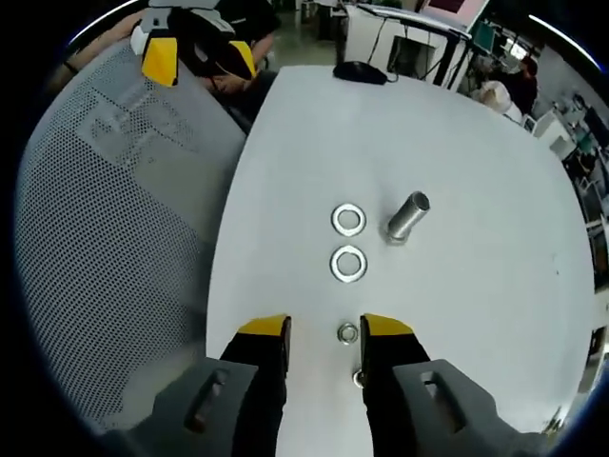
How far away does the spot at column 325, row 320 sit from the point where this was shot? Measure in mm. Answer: It's about 169 millimeters away.
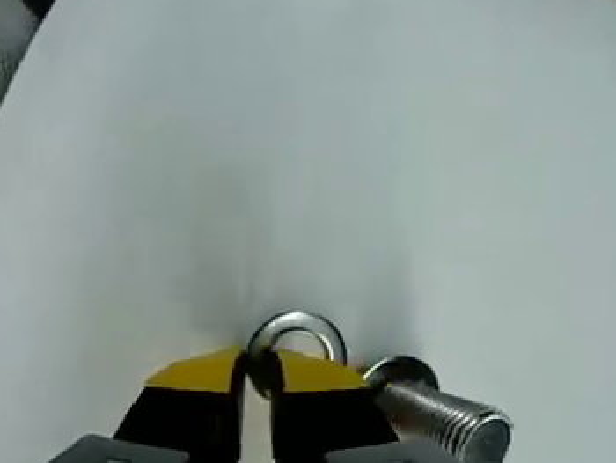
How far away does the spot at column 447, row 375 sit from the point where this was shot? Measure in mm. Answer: It's about 141 millimeters away.
